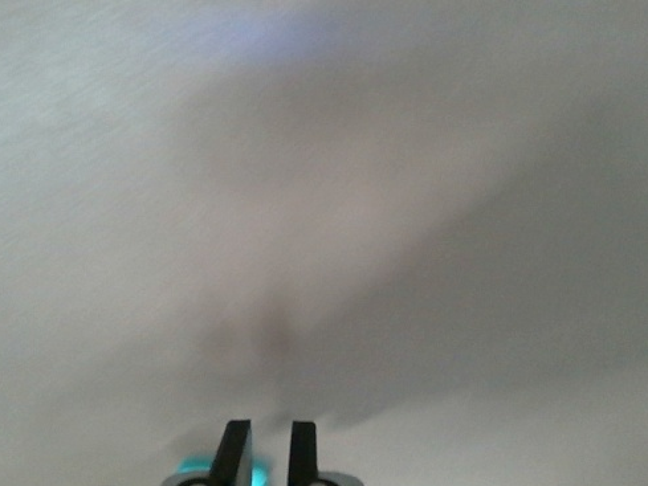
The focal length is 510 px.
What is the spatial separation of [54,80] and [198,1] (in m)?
0.045

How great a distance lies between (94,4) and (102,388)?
119 millimetres

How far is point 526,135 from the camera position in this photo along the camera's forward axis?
153mm

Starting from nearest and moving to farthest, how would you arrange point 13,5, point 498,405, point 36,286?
point 13,5 → point 36,286 → point 498,405

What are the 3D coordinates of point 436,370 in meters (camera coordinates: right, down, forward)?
(0.038, 0.044, 0.174)

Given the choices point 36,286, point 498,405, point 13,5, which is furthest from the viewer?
point 498,405

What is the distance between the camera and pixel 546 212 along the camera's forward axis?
0.160 meters

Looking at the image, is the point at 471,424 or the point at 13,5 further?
the point at 471,424

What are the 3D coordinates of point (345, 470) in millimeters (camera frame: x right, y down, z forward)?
(8, 84, 185)

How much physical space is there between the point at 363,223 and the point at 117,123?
0.254 ft

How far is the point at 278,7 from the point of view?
0.139 meters

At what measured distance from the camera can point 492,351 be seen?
0.173 metres

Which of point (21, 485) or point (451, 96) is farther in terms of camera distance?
point (21, 485)

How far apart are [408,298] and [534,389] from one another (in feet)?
0.193

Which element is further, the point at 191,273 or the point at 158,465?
the point at 158,465

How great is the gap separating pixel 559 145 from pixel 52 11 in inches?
5.79

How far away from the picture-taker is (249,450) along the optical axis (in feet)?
0.521

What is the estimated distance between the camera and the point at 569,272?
0.545ft

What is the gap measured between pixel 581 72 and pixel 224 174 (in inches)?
4.16

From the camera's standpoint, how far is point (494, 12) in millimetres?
143

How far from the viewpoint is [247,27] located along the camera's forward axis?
0.140 m

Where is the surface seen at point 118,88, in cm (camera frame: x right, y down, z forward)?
(-5.7, -4.3, 14.3)

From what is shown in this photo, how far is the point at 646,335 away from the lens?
17.5 centimetres
